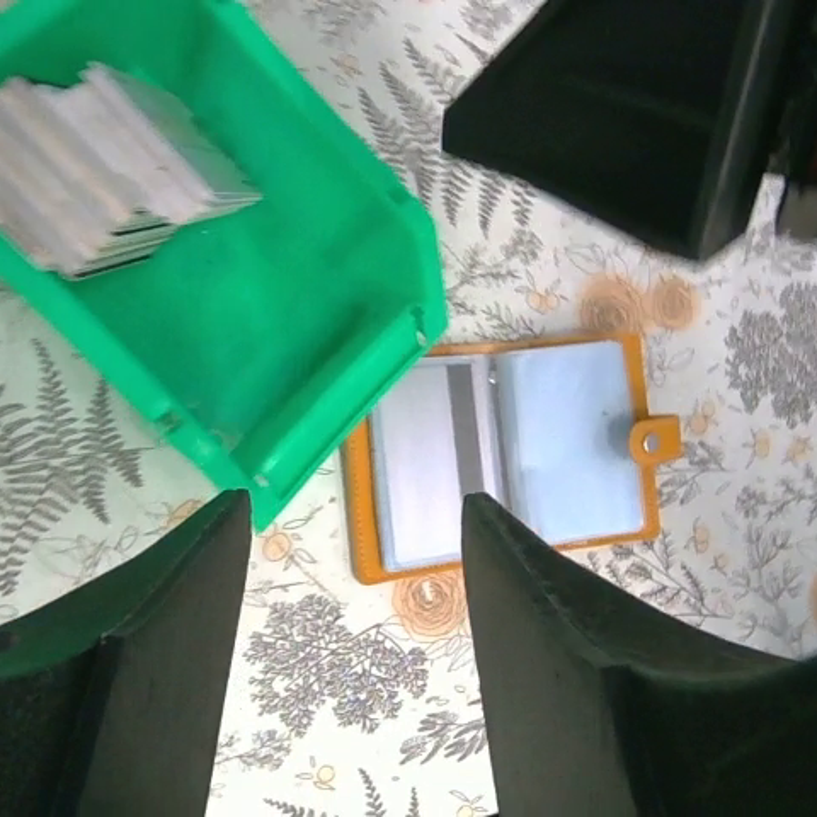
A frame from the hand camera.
What's the distance from the claw tips to the green plastic bin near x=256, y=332? 18.3 cm
How far forward must the end effector still travel before its fingertips draw level with the card holder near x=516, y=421? 14.4 cm
Does the card holder lie left or right of the jaws? right
